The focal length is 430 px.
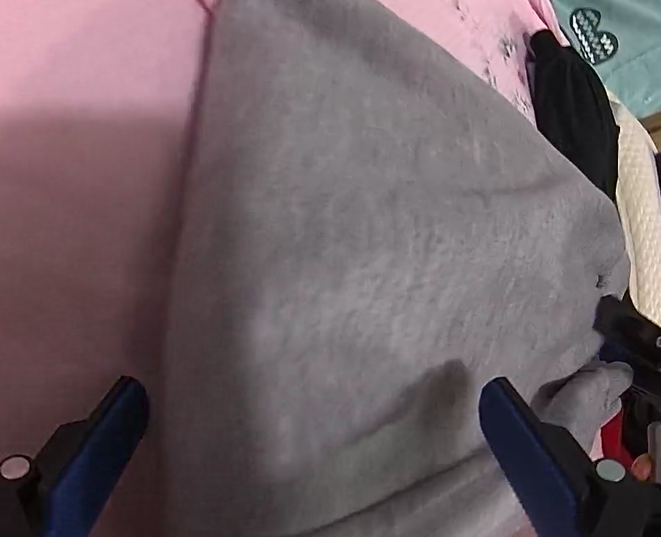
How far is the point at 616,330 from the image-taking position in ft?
0.59

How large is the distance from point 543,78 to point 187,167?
46.8 centimetres

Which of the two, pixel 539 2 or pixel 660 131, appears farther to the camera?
pixel 660 131

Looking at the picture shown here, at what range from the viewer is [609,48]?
2.076ft

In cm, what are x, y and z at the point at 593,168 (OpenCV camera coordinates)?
(34.6, -12.8, 47.3)

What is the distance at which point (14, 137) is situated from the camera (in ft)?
0.30

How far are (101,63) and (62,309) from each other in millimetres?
78

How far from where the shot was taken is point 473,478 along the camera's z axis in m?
0.13

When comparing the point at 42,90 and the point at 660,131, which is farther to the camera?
the point at 660,131

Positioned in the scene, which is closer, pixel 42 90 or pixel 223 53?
pixel 42 90

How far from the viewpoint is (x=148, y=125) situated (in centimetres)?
12.2

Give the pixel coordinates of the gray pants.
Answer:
[367, 306]

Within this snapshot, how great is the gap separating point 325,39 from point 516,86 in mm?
363

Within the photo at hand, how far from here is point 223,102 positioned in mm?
128

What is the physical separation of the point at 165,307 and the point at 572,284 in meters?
0.17

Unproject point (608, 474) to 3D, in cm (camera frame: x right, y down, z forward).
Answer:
(5.6, 4.1, 6.6)

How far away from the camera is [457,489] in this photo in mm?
127

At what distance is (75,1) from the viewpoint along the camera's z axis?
0.11m
